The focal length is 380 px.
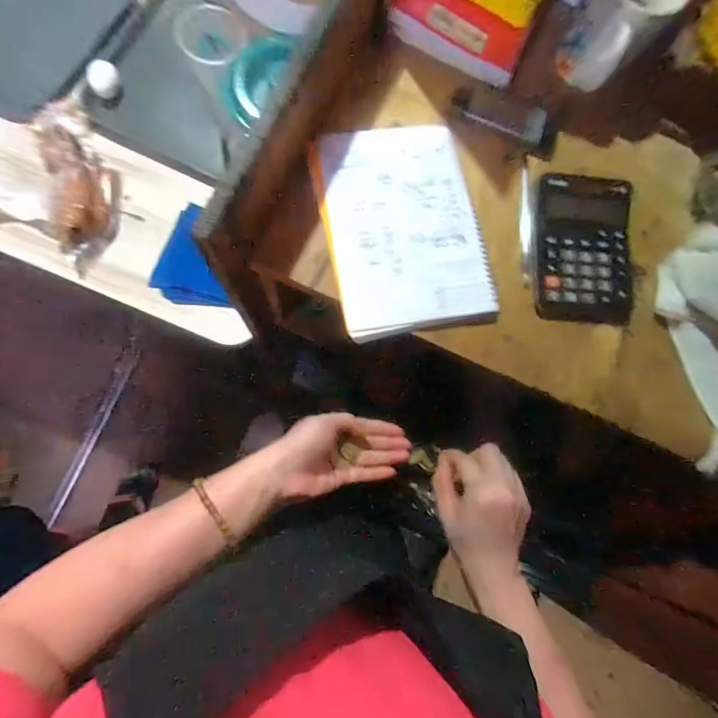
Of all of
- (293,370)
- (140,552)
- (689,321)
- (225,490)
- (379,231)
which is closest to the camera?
(140,552)

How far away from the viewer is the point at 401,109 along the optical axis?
0.416 meters

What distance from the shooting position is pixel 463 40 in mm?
408

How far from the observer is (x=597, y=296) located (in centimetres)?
38.2

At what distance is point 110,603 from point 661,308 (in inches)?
21.88

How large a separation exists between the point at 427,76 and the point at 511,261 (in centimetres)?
22.6

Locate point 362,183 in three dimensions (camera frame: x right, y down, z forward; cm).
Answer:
(0.4, -17.3, 37.5)

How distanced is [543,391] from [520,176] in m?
0.231

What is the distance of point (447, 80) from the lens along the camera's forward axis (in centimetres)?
41.7

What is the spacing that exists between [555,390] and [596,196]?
20.5cm

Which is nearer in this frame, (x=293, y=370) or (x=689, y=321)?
(x=689, y=321)

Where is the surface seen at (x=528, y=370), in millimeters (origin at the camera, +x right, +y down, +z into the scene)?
(168, 11, 378)

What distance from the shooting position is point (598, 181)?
0.390 m

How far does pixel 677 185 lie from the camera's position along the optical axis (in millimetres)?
416

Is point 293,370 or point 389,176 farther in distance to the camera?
point 293,370

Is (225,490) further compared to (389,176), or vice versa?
(389,176)

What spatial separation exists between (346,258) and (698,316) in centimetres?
38.2

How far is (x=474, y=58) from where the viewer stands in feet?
1.338

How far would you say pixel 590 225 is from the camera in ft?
1.279

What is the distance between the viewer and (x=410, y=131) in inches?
15.35

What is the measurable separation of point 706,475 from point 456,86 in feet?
1.573

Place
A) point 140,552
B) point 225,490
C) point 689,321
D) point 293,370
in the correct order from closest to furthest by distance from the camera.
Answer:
1. point 140,552
2. point 225,490
3. point 689,321
4. point 293,370

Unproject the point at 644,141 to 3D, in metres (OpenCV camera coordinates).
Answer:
(0.336, -0.256, 0.448)
